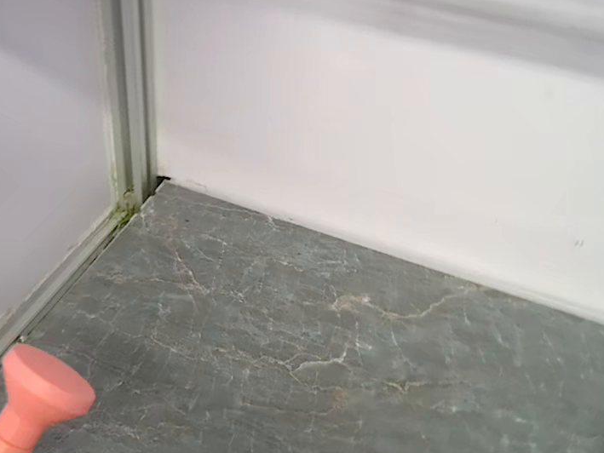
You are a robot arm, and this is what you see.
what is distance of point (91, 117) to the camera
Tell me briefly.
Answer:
The range from the camera to point (91, 117) is 48.9 centimetres.
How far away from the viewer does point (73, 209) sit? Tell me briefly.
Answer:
Looking through the camera, point (73, 209) is about 49.5 centimetres away.
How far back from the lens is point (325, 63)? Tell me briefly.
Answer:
Point (325, 63) lies at roughly 47.1 centimetres from the camera.
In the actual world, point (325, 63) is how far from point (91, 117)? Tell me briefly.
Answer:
The distance of point (325, 63) from point (91, 117) is about 20.3 centimetres.
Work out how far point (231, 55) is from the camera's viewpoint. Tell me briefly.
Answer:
Relative to the camera, point (231, 55) sits at a depth of 49.0 centimetres.
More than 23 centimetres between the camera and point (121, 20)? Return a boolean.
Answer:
True
